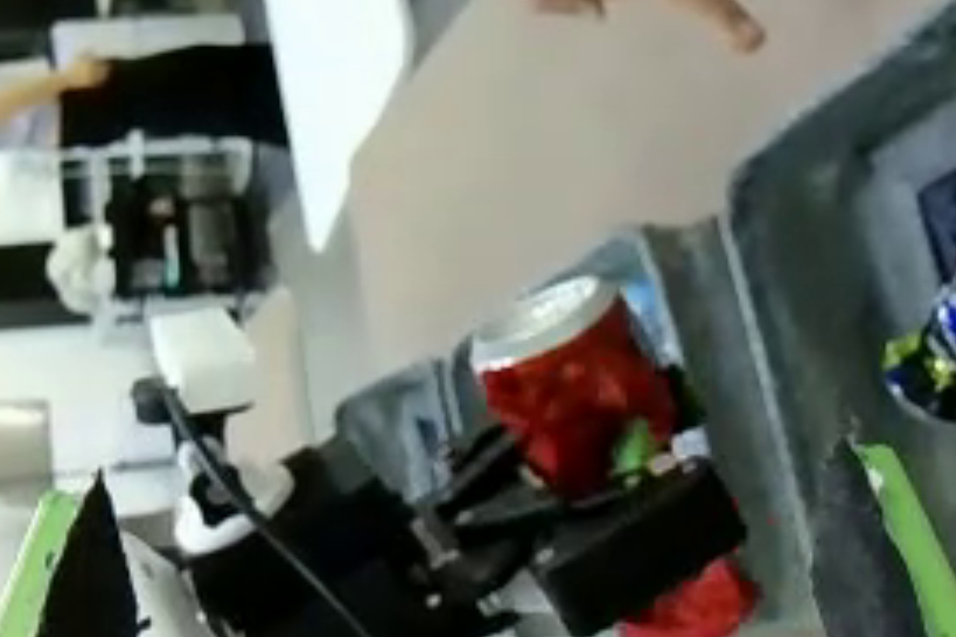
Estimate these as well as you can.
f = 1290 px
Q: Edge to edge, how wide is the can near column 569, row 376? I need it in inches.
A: Best guess: 2 inches.
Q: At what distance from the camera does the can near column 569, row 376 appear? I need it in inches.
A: The camera is 16 inches from the can near column 569, row 376.
